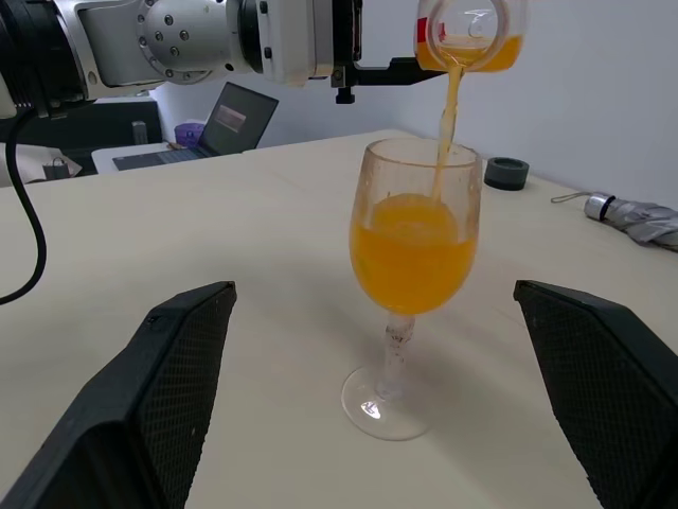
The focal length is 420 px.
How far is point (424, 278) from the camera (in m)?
0.22
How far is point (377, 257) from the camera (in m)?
0.22
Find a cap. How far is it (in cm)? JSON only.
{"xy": [504, 174], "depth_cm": 65.4}
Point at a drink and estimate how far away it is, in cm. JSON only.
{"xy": [410, 260], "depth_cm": 21.3}
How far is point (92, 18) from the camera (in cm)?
26.1
